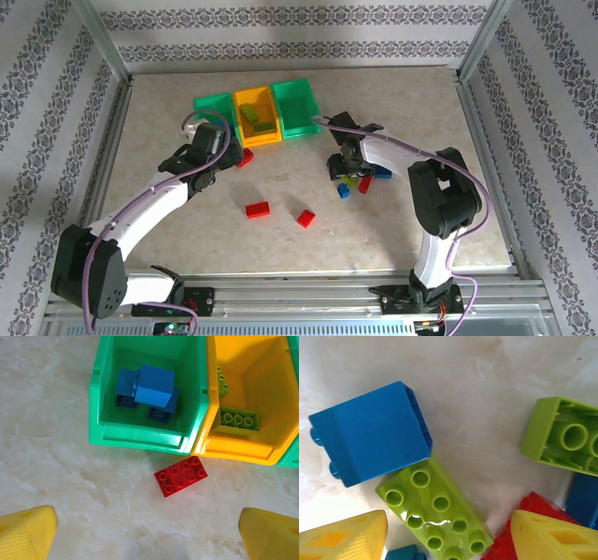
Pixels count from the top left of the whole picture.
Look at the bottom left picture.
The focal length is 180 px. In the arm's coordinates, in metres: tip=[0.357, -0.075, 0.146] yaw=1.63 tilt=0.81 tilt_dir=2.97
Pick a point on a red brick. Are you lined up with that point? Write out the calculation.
Red brick: pixel (182, 475)
Going straight down, the gripper lands at: (121, 513)
Offset right in the image ~ 0.071 m
Offset up in the image ~ 0.046 m
Image right, in the arm's axes = (cos(yaw), sin(yaw)) = (cos(1.63), sin(1.63)) = (-0.059, 0.998)
Image up, in the arm's axes = (-sin(yaw), cos(yaw)) = (-0.998, -0.059)
Move = offset right * image right + offset up * image up = 0.071 * (-0.059, 0.998) + 0.046 * (-0.998, -0.059) = (-0.050, 0.068) m
Goal = tip + move = (0.357, -0.075) + (-0.050, 0.068) = (0.307, -0.007) m
Length of the move = sqrt((-0.050)**2 + 0.068**2) = 0.084 m
Lined up (within 0.02 m)? 0.084 >= 0.02, so no
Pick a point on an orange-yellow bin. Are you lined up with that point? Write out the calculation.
Orange-yellow bin: pixel (243, 452)
Going straight down, the gripper lands at: (121, 513)
Offset right in the image ~ 0.146 m
Offset up in the image ~ 0.074 m
Image right, in the arm's axes = (cos(yaw), sin(yaw)) = (cos(1.63), sin(1.63)) = (-0.059, 0.998)
Image up, in the arm's axes = (-sin(yaw), cos(yaw)) = (-0.998, -0.059)
Move = offset right * image right + offset up * image up = 0.146 * (-0.059, 0.998) + 0.074 * (-0.998, -0.059) = (-0.082, 0.141) m
Goal = tip + move = (0.357, -0.075) + (-0.082, 0.141) = (0.275, 0.066) m
Length of the move = sqrt((-0.082)**2 + 0.141**2) = 0.163 m
Lined up (within 0.02 m)? 0.163 >= 0.02, so no
